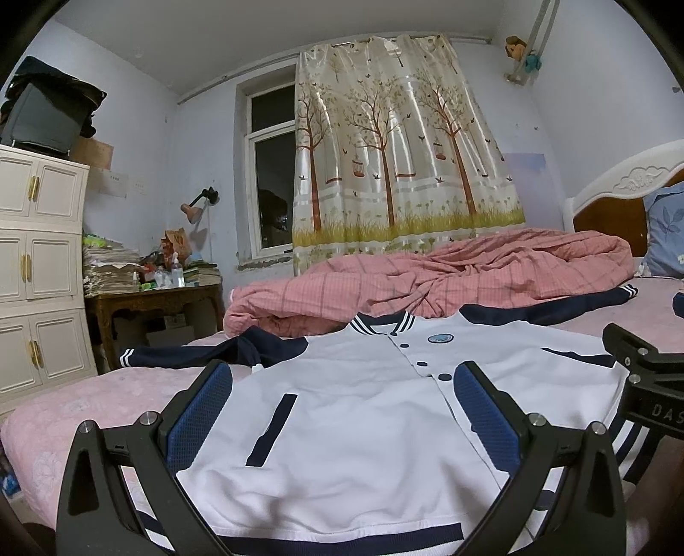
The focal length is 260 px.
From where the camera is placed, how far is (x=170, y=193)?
1716mm

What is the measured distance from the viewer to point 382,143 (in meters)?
1.44

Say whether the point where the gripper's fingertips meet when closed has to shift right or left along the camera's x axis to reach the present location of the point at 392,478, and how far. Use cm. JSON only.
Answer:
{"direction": "right", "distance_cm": 3.9}

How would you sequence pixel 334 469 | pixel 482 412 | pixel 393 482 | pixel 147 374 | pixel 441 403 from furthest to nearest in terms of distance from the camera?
1. pixel 147 374
2. pixel 441 403
3. pixel 334 469
4. pixel 393 482
5. pixel 482 412

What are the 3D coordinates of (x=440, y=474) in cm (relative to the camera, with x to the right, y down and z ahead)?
(7.2, 13.4, 14.1)

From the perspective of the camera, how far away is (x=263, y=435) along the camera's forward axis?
228 mm

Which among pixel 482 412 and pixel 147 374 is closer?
pixel 482 412

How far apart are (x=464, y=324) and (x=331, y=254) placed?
86.7 centimetres

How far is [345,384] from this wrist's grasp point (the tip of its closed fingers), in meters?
0.24

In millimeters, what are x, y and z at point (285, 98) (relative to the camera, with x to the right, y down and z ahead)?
(-444, -1546, 1739)

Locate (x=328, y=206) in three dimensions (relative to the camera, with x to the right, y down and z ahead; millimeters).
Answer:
(-58, -420, 1348)

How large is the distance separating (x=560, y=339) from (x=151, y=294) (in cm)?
145.8

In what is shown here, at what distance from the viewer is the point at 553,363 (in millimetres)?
260

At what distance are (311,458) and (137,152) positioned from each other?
7.378 feet

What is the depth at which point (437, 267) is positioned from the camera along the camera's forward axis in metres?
0.97

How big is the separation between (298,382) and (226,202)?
5.316 feet

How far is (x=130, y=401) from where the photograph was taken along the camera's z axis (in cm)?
29.7

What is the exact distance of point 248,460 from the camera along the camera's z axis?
0.602 feet

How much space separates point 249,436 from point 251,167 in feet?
6.38

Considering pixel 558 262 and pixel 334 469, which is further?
pixel 558 262

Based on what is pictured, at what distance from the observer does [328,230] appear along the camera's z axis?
4.432 ft

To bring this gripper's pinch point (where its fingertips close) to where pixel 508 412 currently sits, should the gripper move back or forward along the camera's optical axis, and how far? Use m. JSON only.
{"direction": "back", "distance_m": 0.067}

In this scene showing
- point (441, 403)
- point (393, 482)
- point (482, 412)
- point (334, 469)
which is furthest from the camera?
point (441, 403)

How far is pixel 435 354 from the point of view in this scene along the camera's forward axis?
43.8cm

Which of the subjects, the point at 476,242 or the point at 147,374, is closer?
the point at 147,374

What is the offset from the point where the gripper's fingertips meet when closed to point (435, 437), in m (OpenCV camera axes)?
(0.084, 0.097, 0.059)

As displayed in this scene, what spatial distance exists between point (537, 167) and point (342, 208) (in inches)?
54.01
